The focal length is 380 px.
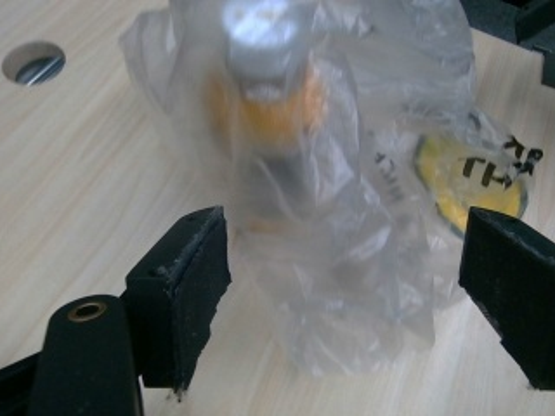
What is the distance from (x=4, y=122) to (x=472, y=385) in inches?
15.96

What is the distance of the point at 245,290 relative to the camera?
267 millimetres

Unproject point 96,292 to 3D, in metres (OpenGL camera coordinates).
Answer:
(-0.122, -0.057, -0.267)

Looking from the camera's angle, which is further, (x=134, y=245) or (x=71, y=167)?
(x=71, y=167)

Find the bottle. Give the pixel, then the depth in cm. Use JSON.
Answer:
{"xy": [269, 96], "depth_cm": 15.5}

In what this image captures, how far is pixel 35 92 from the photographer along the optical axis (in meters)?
0.33

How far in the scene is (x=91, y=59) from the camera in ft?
1.15

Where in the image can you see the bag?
(335, 200)

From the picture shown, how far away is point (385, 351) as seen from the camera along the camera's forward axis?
0.821ft

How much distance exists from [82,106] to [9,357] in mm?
195

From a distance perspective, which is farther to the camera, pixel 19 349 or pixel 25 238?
pixel 25 238

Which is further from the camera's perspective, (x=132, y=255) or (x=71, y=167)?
(x=71, y=167)

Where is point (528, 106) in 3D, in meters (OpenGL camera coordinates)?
(0.239, 0.097, -0.337)

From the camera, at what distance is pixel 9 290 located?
0.876ft

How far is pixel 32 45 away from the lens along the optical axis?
358 mm

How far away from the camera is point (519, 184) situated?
25.5 centimetres

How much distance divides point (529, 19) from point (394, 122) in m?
0.11

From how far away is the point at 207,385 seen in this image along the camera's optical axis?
243mm

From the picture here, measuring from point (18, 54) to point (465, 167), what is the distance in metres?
0.39
